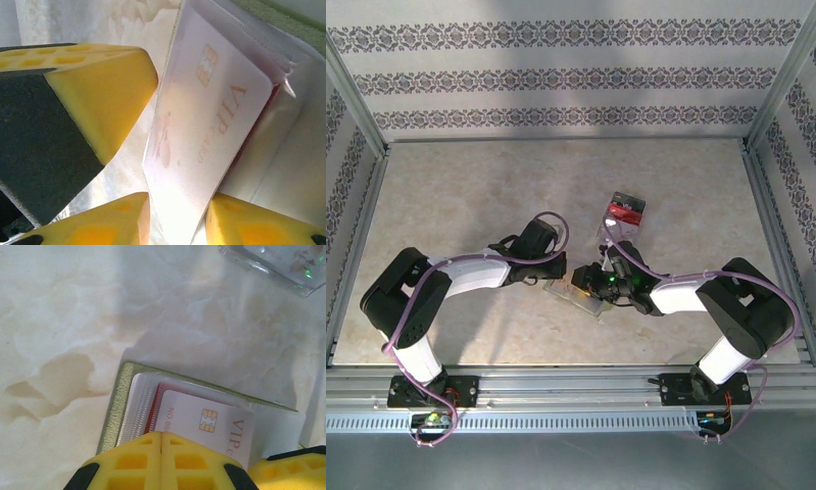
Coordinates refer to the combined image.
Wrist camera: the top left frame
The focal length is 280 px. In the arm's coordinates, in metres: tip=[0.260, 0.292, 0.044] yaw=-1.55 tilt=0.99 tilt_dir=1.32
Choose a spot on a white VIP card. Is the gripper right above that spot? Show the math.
White VIP card: at (197, 133)
Where the gripper would land: (239, 181)
Gap right in the picture ≈ 0.005 m, after correcting for the viewing angle (in raw pixels, the point is left of the landing spot)
Gap up in the picture ≈ 0.026 m
Picture right, in the arm's axes = (cos(yaw), sin(yaw)) = (cos(-1.55), sin(-1.55)) = (0.021, -1.000)
Picture up, in the arm's axes = (-sin(yaw), cos(yaw)) = (1.000, 0.021)
Move = gap right × picture right + gap up × picture up = 0.005 × (0.021, -1.000) + 0.026 × (1.000, 0.021) = (0.026, -0.004) m
Target = tip + move = (0.260, 0.292) + (0.026, -0.004) = (0.286, 0.288) m
Distance to move = √(0.026² + (-0.004)²) = 0.026 m
Lined up (within 0.02 m)? 0.026 ≥ 0.02, so no
